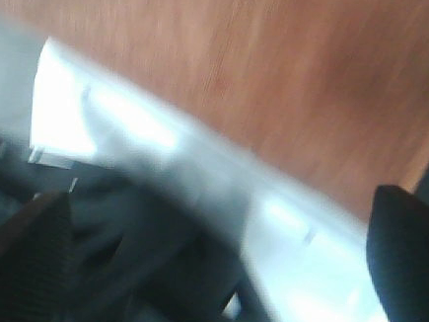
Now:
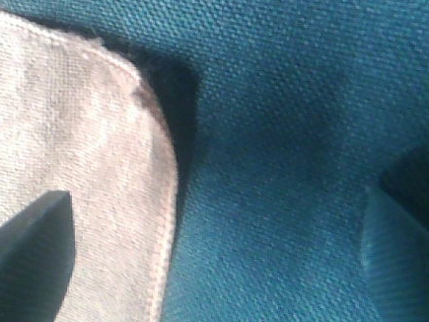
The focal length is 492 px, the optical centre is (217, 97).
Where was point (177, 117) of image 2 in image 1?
out of view
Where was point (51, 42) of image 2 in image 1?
out of view
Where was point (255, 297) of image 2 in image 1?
out of view
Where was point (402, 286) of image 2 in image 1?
on the gripper
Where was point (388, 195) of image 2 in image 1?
on the gripper
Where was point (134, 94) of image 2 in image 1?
out of view
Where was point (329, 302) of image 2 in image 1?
out of view
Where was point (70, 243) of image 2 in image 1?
on the gripper
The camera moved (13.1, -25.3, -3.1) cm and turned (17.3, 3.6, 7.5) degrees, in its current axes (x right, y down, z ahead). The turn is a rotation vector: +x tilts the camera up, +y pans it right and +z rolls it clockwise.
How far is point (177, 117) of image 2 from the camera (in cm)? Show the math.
In image 1: out of view, so can't triangulate
Depth by eye ≈ 13.3 cm
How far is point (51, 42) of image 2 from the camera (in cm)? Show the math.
In image 1: out of view, so can't triangulate
Depth by eye ≈ 13.9 cm
